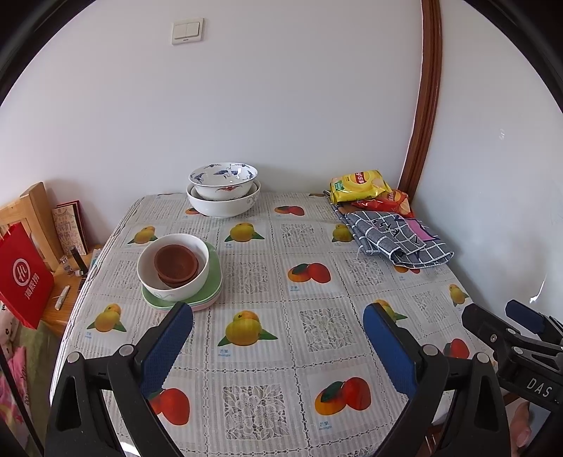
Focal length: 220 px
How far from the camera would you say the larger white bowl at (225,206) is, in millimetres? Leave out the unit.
478

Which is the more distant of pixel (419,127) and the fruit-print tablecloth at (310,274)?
pixel (419,127)

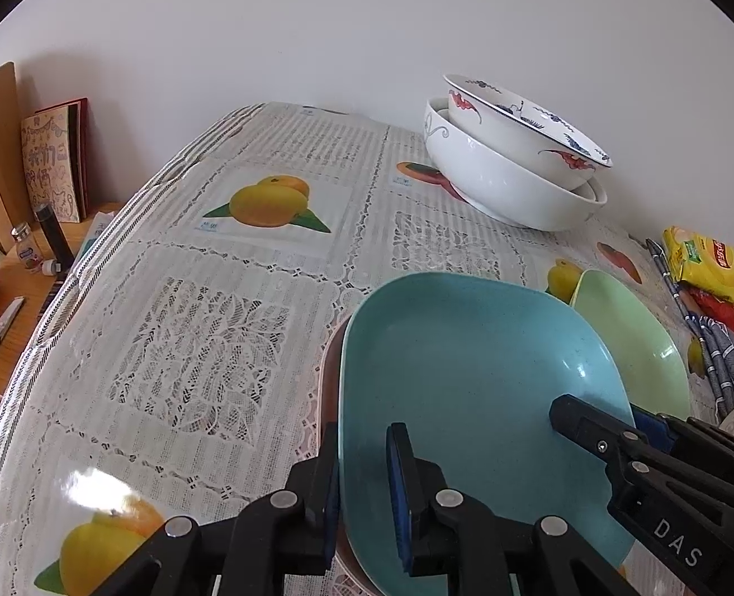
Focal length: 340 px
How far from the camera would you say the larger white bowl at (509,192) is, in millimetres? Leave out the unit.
244

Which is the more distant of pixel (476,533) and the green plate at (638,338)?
green plate at (638,338)

